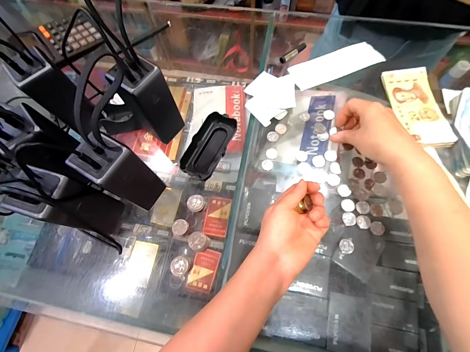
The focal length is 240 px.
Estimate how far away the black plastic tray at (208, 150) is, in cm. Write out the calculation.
Endpoints: (225, 115), (191, 176)
True size ≈ 11.1 cm
Apparent size = √((225 − 191)² + (176 − 115)²) = 70 px
Depth = focal length × true size / apparent size = 240 × 11.1 / 70 = 38.1 cm
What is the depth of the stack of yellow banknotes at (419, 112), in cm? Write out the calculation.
Endpoints: (400, 69), (436, 147)
True size ≈ 14.1 cm
Apparent size = √((436 − 400)² + (147 − 69)²) = 86 px
Depth = focal length × true size / apparent size = 240 × 14.1 / 86 = 39.3 cm
